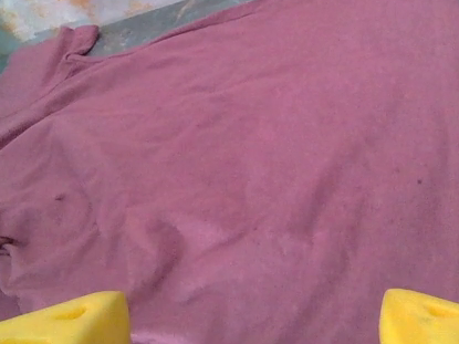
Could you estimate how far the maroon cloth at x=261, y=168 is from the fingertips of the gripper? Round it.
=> 22 cm
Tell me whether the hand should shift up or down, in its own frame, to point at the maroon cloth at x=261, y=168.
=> down
